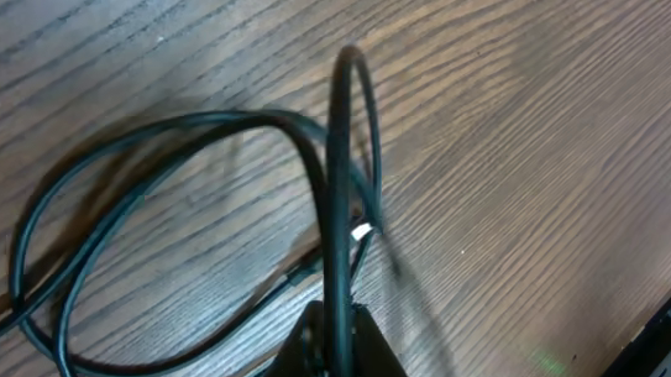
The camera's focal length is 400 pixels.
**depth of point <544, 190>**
10.6 inches.

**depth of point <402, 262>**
9.0 inches.

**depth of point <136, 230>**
6.4 inches.

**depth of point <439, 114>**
8.5 inches.

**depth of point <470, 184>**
9.3 inches.

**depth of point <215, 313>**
7.3 inches.

